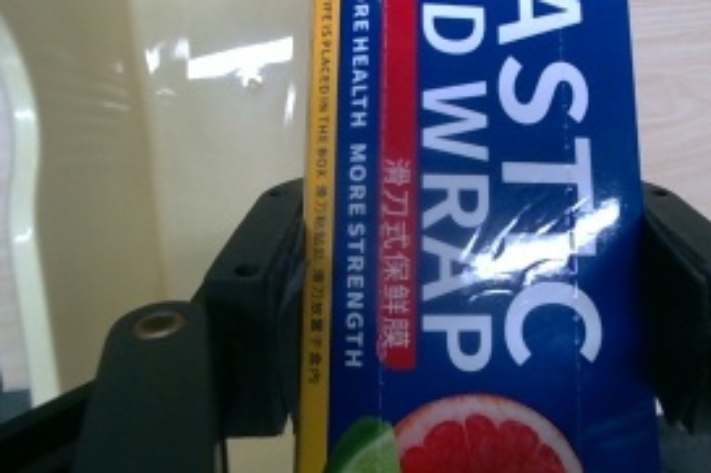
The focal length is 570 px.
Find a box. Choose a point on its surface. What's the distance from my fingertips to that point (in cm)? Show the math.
Where the fingertips would meet: pixel (453, 220), depth ≈ 11.4 cm
Box: pixel (477, 395), depth ≈ 8.2 cm
Ahead = object depth − fingertip depth = 8.2 − 11.4 = -3.2 cm
Right of the fingertips ≈ 0.1 cm
Down from the fingertips ≈ 2.3 cm
Straight-line distance = √(ahead² + right² + down²) = √((-3.2)² + 0.1² + 2.3²) = 3.9 cm
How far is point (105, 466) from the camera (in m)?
0.048
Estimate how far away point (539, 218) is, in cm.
9.0
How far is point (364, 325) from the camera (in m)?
0.084
